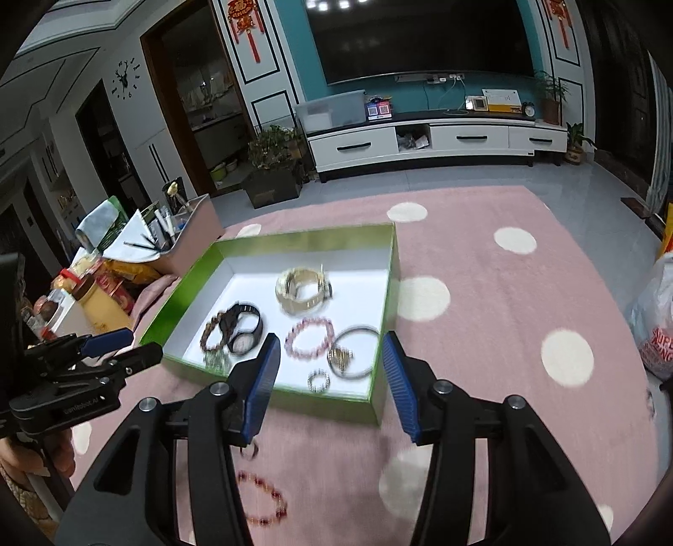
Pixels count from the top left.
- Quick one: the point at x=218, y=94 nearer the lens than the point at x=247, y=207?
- No.
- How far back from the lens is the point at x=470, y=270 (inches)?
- Along the camera's viewing axis, the point at x=470, y=270 is 11.8 in out.
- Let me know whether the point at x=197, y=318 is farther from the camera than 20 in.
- No.
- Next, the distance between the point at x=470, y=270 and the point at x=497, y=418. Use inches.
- The Euclidean distance from the point at x=470, y=270 to the point at x=497, y=418 measures 10.8 in.
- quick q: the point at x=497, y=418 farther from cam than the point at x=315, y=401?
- No.
